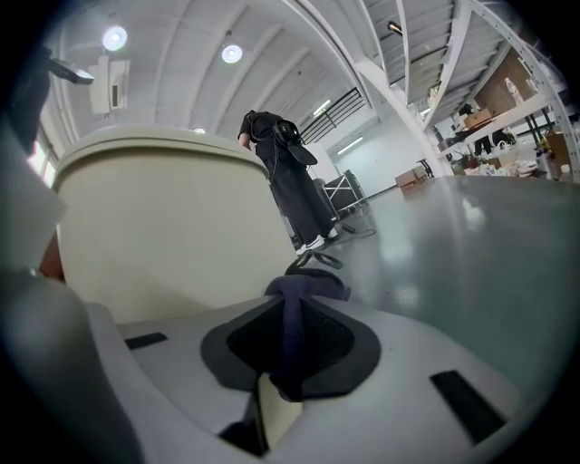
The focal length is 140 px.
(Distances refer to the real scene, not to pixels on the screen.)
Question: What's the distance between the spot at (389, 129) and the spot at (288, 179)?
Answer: Roughly 5.33 metres.

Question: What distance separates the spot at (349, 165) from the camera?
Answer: Roughly 5.03 metres.

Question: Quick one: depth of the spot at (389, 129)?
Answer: Roughly 3.63 metres.

